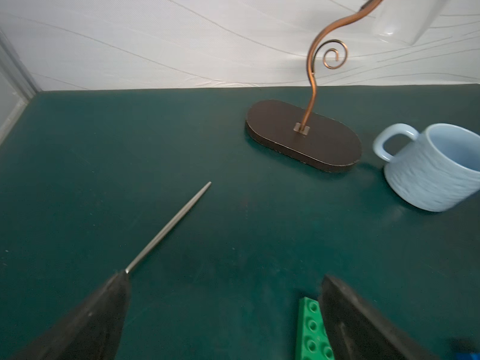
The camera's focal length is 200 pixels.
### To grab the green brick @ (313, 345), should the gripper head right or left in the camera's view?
right

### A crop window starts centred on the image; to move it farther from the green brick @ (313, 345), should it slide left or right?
left

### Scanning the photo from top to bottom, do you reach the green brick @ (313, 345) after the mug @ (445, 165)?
yes

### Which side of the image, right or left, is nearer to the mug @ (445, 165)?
right

